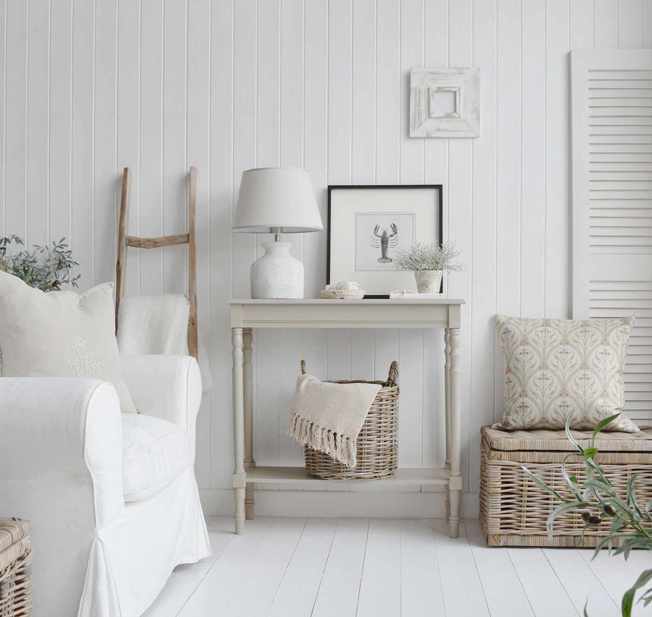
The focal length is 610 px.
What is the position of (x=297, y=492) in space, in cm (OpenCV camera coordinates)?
(-12, 77, 254)

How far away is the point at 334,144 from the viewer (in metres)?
2.56

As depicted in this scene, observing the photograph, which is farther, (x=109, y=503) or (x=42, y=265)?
(x=42, y=265)

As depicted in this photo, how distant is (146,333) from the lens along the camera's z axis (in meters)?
2.47

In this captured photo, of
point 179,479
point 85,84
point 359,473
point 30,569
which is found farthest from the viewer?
point 85,84

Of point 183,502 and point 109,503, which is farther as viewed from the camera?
point 183,502

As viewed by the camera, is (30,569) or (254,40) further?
(254,40)

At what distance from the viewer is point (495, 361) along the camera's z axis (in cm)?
254

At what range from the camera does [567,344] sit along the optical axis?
92.7 inches

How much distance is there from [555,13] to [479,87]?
441 millimetres

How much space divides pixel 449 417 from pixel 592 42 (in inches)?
64.8

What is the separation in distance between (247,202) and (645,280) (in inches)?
64.9

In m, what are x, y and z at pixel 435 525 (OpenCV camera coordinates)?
(0.43, 0.86, 2.42)

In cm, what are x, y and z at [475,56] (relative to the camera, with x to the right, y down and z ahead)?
(62, -105, 253)

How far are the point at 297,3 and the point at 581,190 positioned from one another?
1413mm

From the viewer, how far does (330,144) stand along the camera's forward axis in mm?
2561

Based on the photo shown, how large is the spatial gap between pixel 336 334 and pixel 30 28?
1.87m

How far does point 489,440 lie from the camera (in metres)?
2.21

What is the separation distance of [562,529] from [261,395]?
1.26 metres

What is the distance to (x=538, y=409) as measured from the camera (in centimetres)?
232

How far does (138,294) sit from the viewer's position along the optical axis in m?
2.60

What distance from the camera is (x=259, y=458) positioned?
258cm

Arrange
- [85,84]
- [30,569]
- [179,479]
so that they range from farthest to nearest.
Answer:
[85,84]
[179,479]
[30,569]
